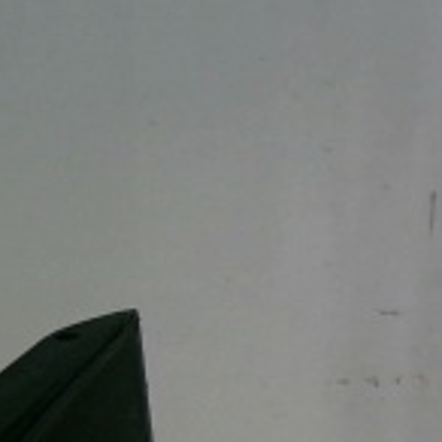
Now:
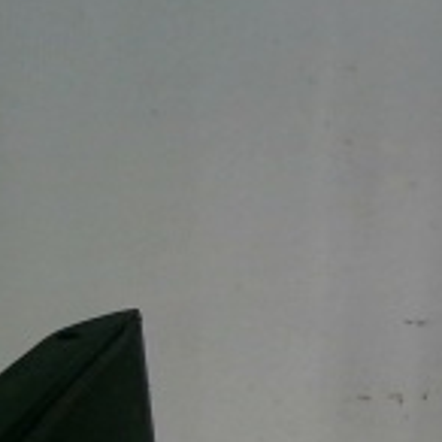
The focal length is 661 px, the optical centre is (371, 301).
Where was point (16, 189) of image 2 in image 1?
[23, 193]
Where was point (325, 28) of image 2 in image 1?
[305, 48]
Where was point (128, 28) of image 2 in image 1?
[127, 47]
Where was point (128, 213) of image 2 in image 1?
[127, 214]
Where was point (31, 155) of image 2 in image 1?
[38, 162]
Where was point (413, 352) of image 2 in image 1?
[387, 340]
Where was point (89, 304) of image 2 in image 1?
[90, 298]
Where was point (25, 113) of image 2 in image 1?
[32, 124]
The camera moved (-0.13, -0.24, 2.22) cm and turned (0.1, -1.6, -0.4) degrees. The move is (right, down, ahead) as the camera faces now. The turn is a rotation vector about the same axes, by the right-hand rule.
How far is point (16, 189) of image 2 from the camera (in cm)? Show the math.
Same point in image 1: (23, 193)
Lens distortion: small
Without the rotation = (23, 193) rotated by (-0.1, 1.6, 0.4) degrees = (47, 193)
Shift in x = 47 - 16 = 31 px
Pixels from centre = 47 - 371 = -324 px
Depth = (focal length * move right - pixels from centre * move ahead) / shift = (661 * (-0.13) - (-324) * 2.22) / 31 = (-85.93 - (-719.28)) / 31 = 633.35 / 31 = 20.4 cm
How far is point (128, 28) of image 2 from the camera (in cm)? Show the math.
Same point in image 1: (127, 47)
Lens distortion: small
Without the rotation = (127, 47) rotated by (-0.1, 1.6, 0.4) degrees = (150, 49)
Shift in x = 150 - 128 = 22 px
Pixels from centre = 150 - 371 = -221 px
Depth = (focal length * move right - pixels from centre * move ahead) / shift = (661 * (-0.13) - (-221) * 2.22) / 22 = (-85.93 - (-490.62)) / 22 = 404.69 / 22 = 18.4 cm
